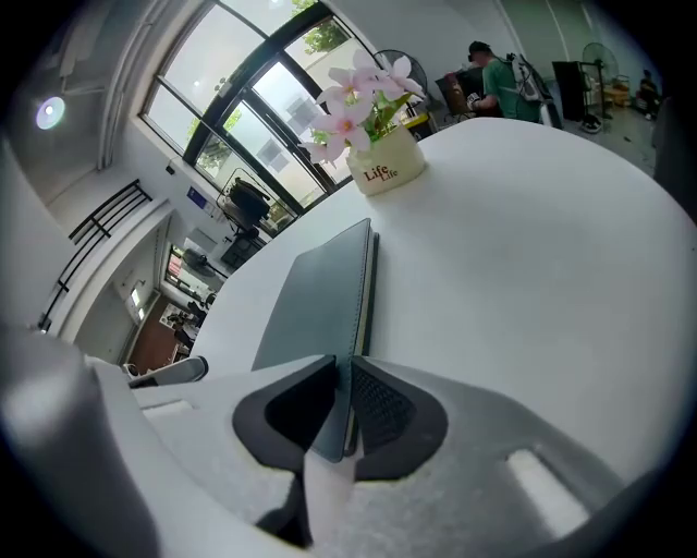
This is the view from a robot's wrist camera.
3D distance between the cover at (321, 293) and the surface at (451, 142): 13.6 inches
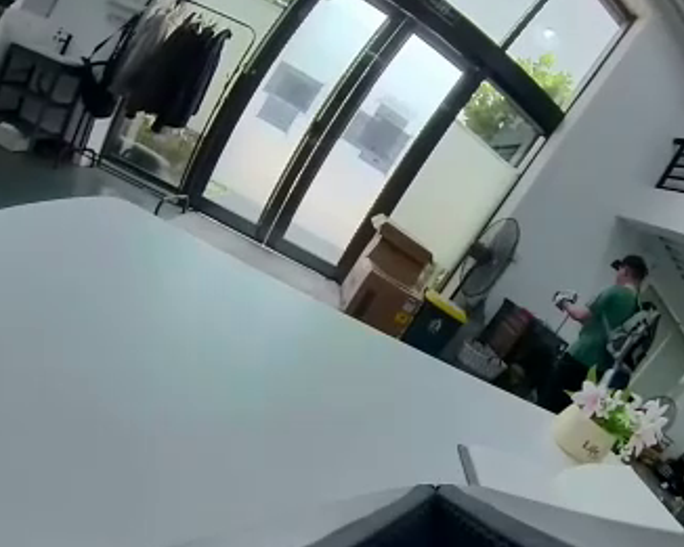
3D distance between the surface at (307, 290) and the cardboard box at (389, 263): 27.6 inches
